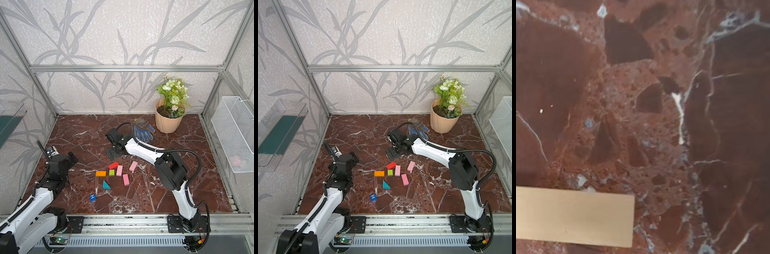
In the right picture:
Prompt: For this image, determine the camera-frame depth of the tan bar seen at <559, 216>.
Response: 14.4 cm

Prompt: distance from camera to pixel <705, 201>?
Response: 17.7 cm

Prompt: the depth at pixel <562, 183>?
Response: 16.0 cm

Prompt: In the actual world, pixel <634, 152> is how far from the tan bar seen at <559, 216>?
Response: 5.3 cm

